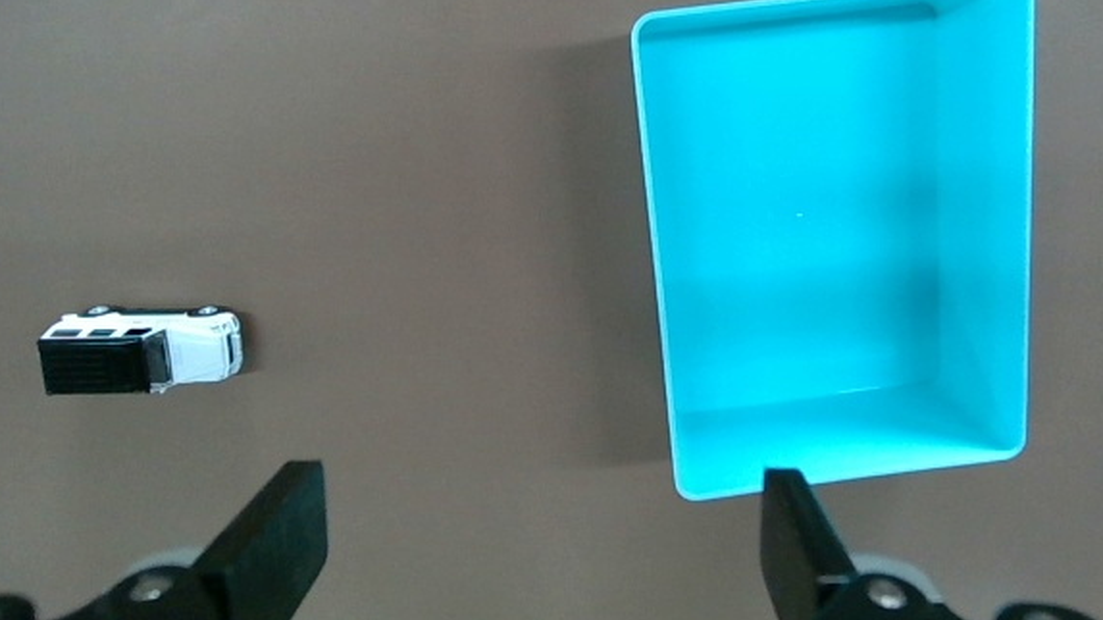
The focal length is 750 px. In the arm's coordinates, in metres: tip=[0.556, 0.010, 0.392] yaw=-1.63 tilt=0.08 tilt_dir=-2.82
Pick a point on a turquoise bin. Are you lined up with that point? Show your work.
Turquoise bin: at (836, 139)
Where the gripper would land: (562, 187)
Offset right in the picture ≈ 0.205 m
Offset up in the picture ≈ 0.032 m
Picture right, in the arm's axes = (cos(yaw), sin(yaw)) = (cos(-1.63), sin(-1.63)) = (-0.059, -0.998)
Picture up, in the arm's axes = (-sin(yaw), cos(yaw)) = (0.998, -0.059)
Move = offset right × picture right + offset up × picture up = 0.205 × (-0.059, -0.998) + 0.032 × (0.998, -0.059) = (0.020, -0.206) m
Target = tip + move = (0.556, 0.010) + (0.020, -0.206) = (0.576, -0.196) m
Length of the move = √(0.020² + (-0.206)²) = 0.207 m
Lined up (within 0.02 m)? 0.207 ≥ 0.02, so no
